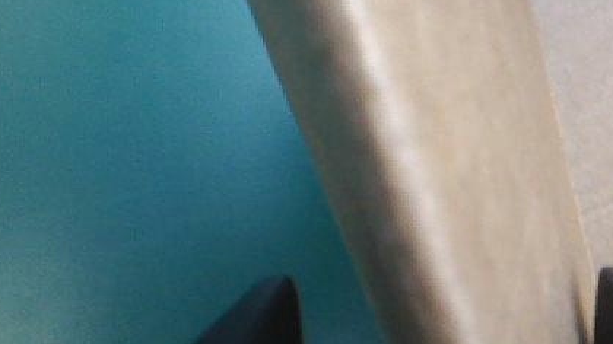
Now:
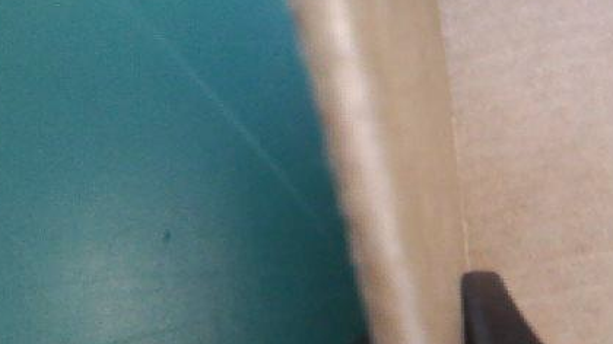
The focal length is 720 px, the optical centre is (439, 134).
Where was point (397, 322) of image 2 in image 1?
moved
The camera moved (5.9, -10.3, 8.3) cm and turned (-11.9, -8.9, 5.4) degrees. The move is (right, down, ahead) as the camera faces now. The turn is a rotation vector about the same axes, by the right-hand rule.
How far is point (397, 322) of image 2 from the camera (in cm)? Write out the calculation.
In image 1: it moved, so can't triangulate
Estimated depth ≈ 8.6 cm
